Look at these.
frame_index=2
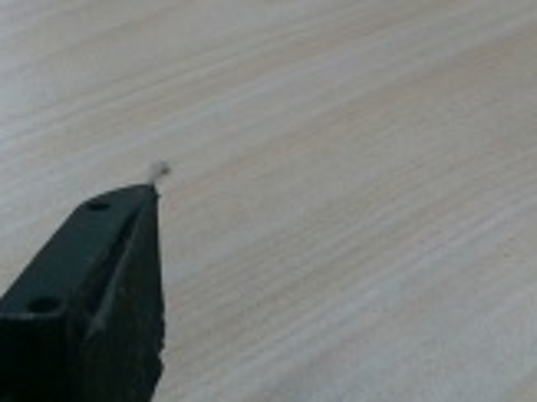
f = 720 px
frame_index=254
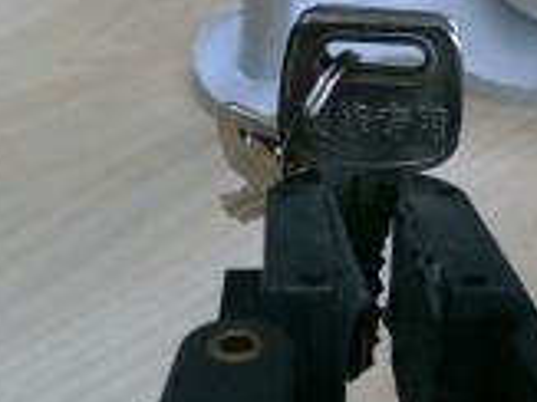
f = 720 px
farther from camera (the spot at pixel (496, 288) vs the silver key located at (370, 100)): the silver key located at (370, 100)
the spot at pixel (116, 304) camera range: 27.5 centimetres
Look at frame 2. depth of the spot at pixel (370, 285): 14.9 centimetres
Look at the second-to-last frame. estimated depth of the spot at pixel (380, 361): 13.7 centimetres
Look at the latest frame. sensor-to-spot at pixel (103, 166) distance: 29.7 centimetres
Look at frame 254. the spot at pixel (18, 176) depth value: 29.2 centimetres
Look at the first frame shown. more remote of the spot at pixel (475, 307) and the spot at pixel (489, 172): the spot at pixel (489, 172)
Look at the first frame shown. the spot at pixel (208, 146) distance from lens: 17.8 centimetres
